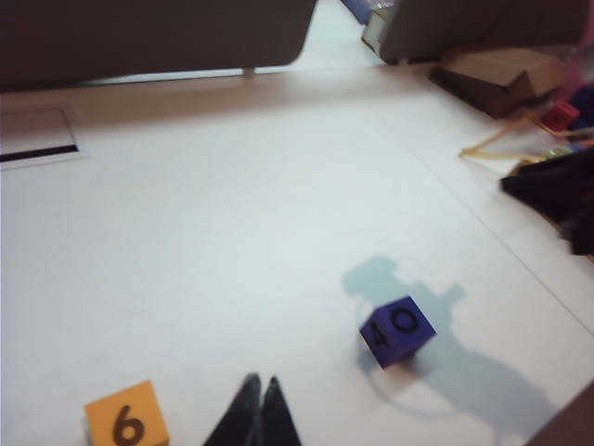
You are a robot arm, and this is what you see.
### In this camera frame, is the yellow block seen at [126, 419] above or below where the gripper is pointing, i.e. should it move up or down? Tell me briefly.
In the picture, down.

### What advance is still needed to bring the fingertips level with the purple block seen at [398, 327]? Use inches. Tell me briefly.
10.8 inches along the approach axis.

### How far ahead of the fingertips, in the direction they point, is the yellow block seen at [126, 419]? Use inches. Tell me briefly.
Approx. 5.7 inches.

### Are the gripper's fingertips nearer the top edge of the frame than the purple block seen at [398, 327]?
No.

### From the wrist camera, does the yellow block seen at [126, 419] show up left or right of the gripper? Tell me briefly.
left

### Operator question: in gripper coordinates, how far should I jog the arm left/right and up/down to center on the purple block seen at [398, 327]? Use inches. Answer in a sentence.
It's 4.2 inches right and 9.1 inches down in the gripper's frame.

